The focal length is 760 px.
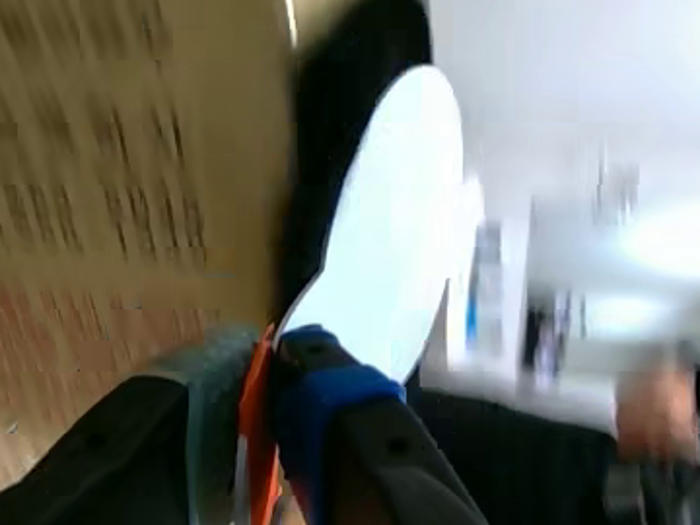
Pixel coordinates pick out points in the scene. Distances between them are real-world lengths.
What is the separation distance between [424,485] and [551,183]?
252.1 cm

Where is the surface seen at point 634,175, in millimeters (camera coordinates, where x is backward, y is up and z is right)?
(-2397, 265, 882)

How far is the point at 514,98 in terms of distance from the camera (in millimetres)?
2286

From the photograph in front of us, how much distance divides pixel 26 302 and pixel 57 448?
83 millimetres

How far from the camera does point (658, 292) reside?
2.660 meters

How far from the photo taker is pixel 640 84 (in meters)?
2.087

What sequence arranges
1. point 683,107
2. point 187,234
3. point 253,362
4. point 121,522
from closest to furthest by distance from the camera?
point 121,522, point 253,362, point 187,234, point 683,107

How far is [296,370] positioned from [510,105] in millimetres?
2322

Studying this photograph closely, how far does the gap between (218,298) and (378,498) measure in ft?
0.230

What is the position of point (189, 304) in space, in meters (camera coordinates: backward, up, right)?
(-0.143, -0.008, -0.030)

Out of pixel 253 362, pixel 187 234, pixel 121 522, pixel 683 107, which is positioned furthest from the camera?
pixel 683 107

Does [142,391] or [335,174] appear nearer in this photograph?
[142,391]

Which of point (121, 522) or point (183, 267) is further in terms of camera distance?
point (183, 267)

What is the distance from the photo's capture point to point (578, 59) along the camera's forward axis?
79.38 inches

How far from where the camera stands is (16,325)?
16.2cm

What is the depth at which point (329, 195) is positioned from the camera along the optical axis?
0.131m

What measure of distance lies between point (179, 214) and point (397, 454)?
0.213 ft

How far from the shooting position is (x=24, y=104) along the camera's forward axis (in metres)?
0.130

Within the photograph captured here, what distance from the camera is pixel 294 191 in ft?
0.410

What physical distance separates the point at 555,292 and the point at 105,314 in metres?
2.798

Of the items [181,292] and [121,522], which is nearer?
[121,522]

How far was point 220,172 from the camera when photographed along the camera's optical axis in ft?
0.410

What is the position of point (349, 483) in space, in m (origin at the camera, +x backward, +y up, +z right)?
(-0.089, -0.026, 0.000)
